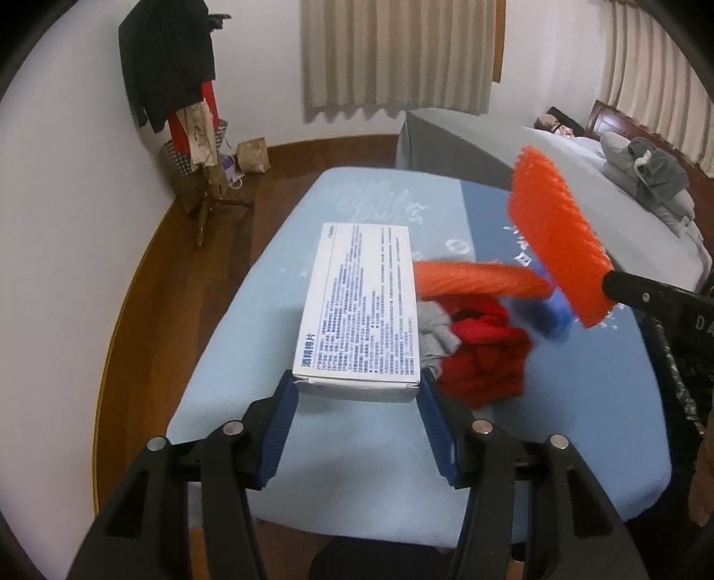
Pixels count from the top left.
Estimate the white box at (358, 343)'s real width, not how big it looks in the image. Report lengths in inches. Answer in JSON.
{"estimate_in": 2.1}
